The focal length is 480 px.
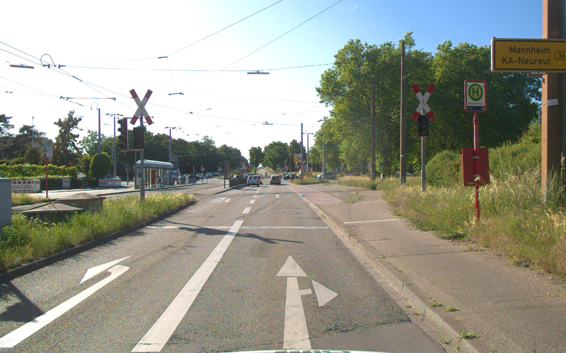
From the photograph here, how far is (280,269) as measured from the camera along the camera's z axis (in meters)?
7.62

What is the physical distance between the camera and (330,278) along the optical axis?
7027 mm

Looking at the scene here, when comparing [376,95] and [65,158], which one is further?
[65,158]

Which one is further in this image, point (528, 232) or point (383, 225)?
point (383, 225)

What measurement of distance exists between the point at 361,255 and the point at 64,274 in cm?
509

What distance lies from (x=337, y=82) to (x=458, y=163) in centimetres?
3191

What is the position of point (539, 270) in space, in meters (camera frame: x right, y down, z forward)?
(3.34, 1.22, 6.32)

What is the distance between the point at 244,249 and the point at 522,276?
5275 mm

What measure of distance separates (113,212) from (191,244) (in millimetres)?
3695

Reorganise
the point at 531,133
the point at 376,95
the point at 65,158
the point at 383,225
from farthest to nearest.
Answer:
the point at 65,158 → the point at 376,95 → the point at 531,133 → the point at 383,225

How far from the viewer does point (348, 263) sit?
8068 millimetres

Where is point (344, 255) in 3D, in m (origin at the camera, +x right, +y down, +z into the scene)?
(1.07, 1.48, 9.03)

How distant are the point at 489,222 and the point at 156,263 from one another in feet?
19.3

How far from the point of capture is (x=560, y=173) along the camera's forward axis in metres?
16.1

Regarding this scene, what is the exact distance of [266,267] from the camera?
25.6 ft

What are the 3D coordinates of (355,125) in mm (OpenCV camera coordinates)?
(7545, -5115, 53300)

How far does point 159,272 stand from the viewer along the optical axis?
7.29 meters

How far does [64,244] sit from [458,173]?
20.9m

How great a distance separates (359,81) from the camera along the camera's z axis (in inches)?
2075

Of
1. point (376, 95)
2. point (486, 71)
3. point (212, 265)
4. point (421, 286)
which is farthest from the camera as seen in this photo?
point (376, 95)

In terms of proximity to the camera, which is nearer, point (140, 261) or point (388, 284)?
point (388, 284)

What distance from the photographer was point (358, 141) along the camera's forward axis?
6257 centimetres

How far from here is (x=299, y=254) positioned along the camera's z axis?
8973mm
